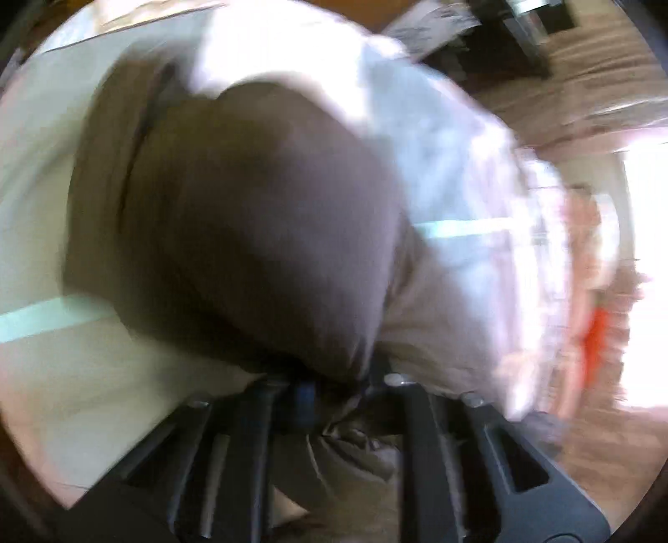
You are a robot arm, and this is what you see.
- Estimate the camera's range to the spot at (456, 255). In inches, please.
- 9.2in
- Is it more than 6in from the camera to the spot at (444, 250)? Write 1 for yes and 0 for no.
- 1
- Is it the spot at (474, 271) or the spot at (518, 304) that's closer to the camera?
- the spot at (474, 271)
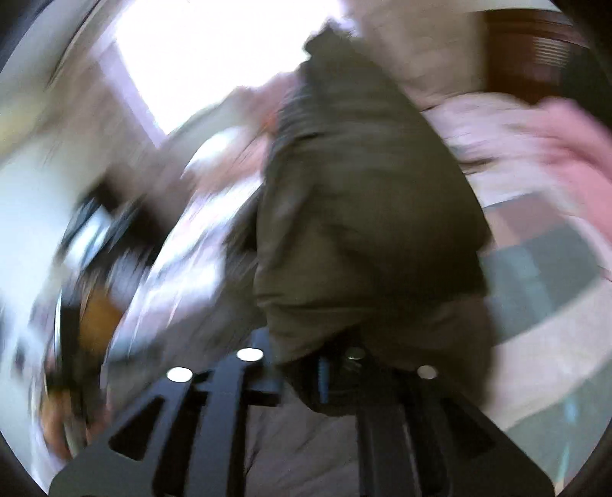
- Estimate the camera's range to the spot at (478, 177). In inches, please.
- 18.4in
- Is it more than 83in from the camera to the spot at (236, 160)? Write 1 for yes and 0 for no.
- 0
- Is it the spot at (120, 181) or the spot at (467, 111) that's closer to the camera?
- the spot at (467, 111)
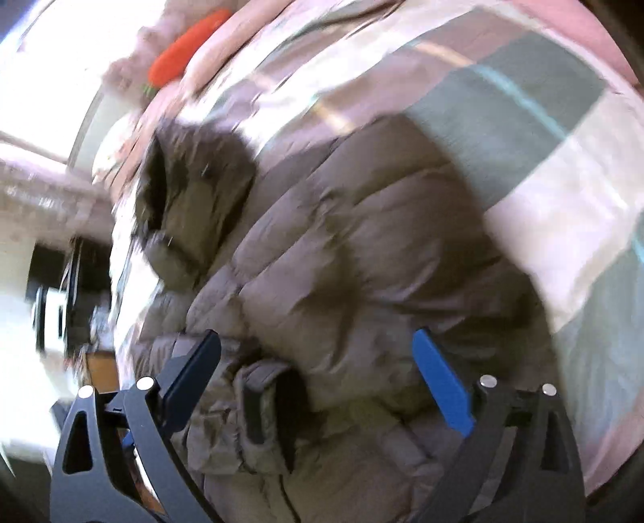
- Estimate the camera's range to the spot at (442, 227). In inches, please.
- 6.0in
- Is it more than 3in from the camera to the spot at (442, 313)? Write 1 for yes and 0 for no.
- 1
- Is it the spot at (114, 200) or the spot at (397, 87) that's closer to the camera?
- the spot at (397, 87)
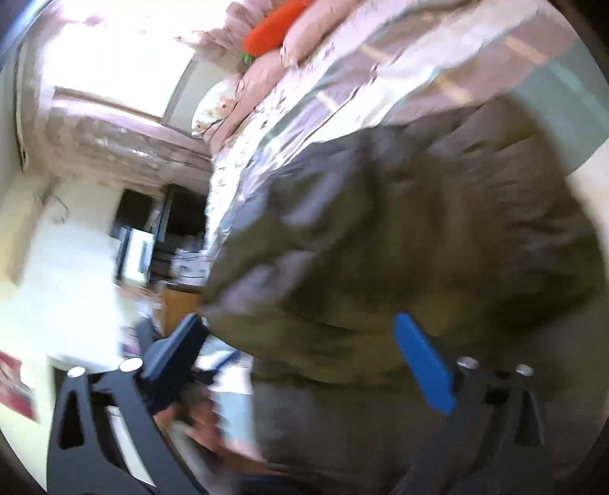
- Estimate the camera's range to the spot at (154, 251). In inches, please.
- 64.4in
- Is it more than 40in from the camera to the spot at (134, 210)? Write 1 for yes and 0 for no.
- 1
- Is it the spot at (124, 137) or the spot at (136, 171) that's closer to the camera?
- the spot at (124, 137)
